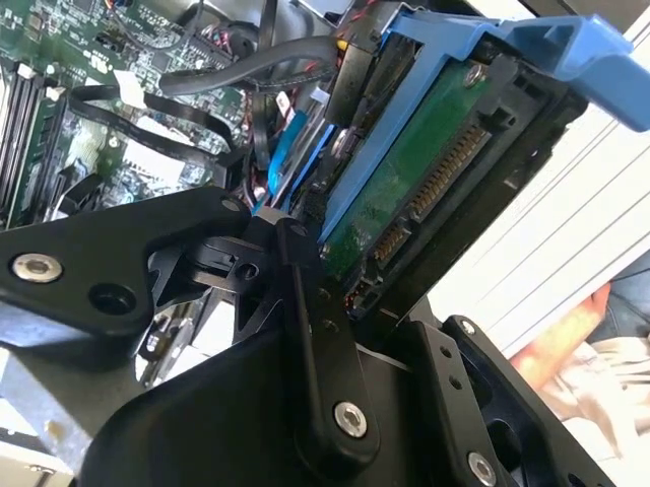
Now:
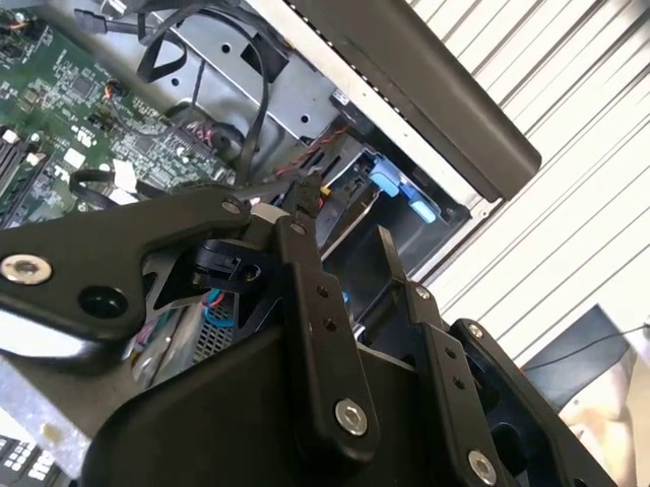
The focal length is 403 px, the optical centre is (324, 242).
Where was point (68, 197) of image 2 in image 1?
[98, 132]
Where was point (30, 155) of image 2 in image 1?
[49, 90]
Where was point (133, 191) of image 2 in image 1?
[143, 107]
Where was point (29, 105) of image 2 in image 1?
[37, 32]
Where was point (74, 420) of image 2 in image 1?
on the gripper
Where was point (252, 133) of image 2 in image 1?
[265, 18]
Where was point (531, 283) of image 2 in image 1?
[628, 177]
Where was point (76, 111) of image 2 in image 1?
[84, 32]
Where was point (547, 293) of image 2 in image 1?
[649, 188]
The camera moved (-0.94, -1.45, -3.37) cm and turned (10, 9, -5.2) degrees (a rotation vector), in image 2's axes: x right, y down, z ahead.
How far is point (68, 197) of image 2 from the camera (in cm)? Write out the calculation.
In image 1: (98, 132)
Lens distortion: small
Without the rotation = (98, 132) rotated by (-10, -9, 5.2) degrees = (26, 173)
Disparity in x = 26 - 68 = -42 px
Pixels from centre = 26 - 324 = -298 px
Depth = (focal length * move right - pixels from centre * move ahead) / disparity = (403 * (-0.94) - (-298) * (-3.37)) / (-42) = (-378.82 - 1004.26) / (-42) = -1383.08 / (-42) = 32.9 cm
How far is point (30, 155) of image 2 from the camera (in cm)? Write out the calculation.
In image 1: (49, 90)
Lens distortion: small
Without the rotation = (49, 90) rotated by (-10, -9, 5.2) degrees = (-22, 124)
Disparity in x = -22 - 30 = -52 px
Pixels from centre = -22 - 324 = -346 px
Depth = (focal length * move right - pixels from centre * move ahead) / disparity = (403 * (-0.94) - (-346) * (-3.37)) / (-52) = (-378.82 - 1166.02) / (-52) = -1544.84 / (-52) = 29.7 cm
